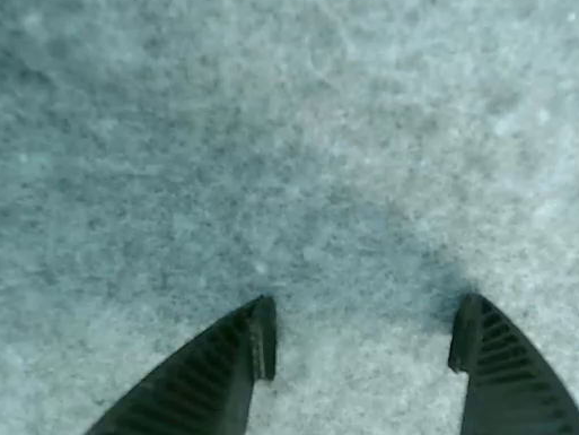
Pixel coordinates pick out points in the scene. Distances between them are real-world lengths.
Distance between the spot at 71,81 and the spot at 332,431 please
Tell me briefly.
Roughly 9.9 cm.

If I'm looking through this camera, how far away is the spot at 114,88? Tell me briefly.
About 10.5 cm from the camera.

Which is closer: the spot at 329,402, the spot at 500,104? Answer in a sentence.
The nearer one is the spot at 500,104.

If I'm looking through this camera, how far away is the spot at 71,81? Tell me briefly.
Roughly 10.5 cm from the viewpoint.

